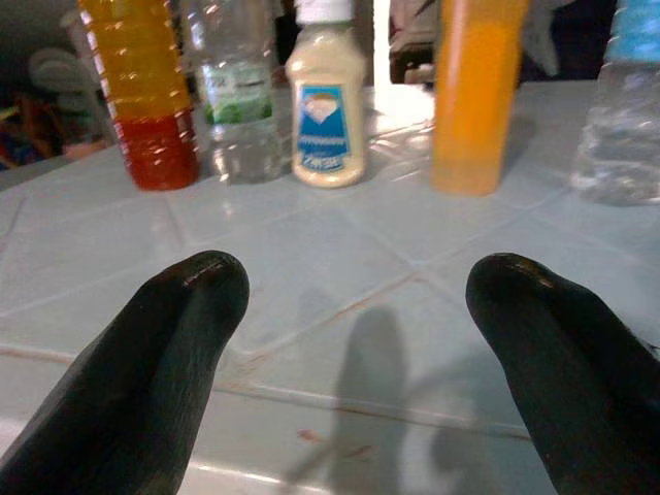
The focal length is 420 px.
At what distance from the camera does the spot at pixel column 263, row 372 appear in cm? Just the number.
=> 17.8
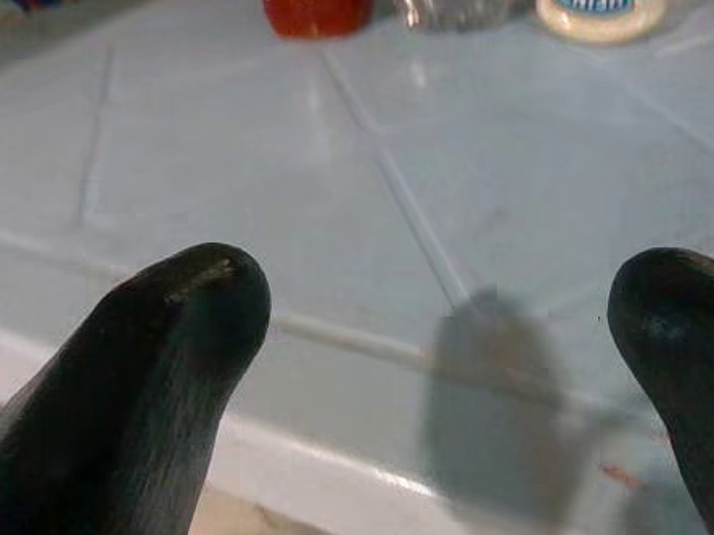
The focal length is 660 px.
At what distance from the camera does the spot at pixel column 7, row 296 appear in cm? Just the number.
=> 21.7
